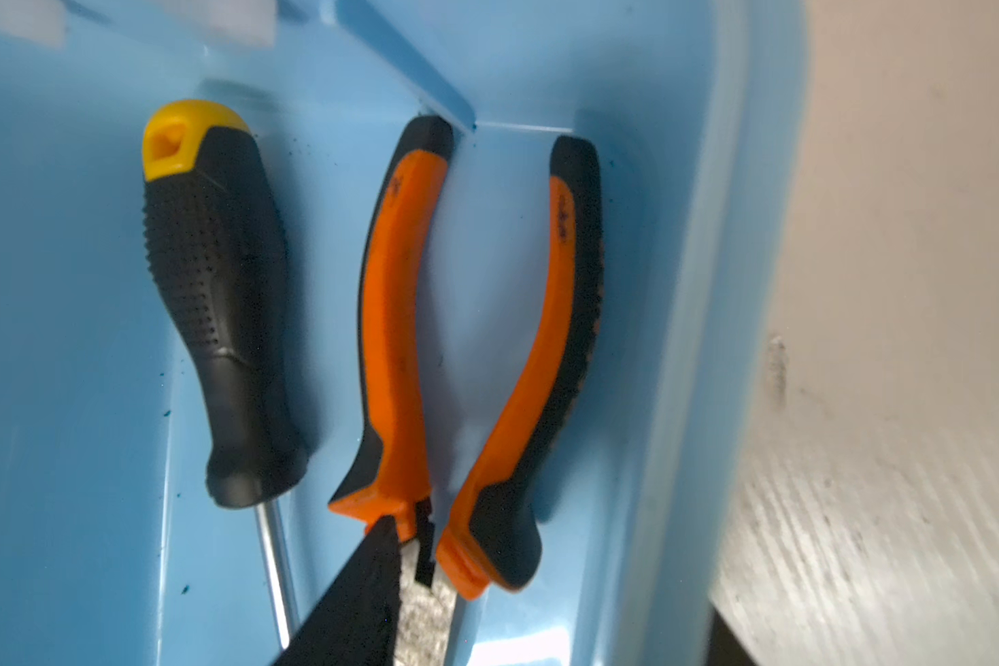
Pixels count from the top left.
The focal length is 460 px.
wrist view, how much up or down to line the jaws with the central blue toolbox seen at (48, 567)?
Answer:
Should be 3.6 cm down.
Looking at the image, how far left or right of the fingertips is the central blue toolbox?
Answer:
Looks like 12.6 cm left.
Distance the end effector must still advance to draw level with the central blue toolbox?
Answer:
Around 1.8 cm to go.
